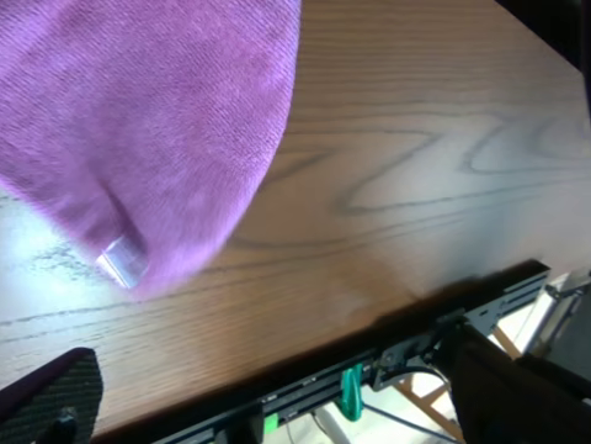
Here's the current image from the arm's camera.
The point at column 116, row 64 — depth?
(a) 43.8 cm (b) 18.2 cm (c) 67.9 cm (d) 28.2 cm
b
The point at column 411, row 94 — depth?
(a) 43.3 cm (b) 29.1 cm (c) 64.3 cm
b
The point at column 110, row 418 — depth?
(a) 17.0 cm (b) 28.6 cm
b
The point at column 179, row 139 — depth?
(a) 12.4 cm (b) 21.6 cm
b
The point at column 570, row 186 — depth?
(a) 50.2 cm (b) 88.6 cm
a
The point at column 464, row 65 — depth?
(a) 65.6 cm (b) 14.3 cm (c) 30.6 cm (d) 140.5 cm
c
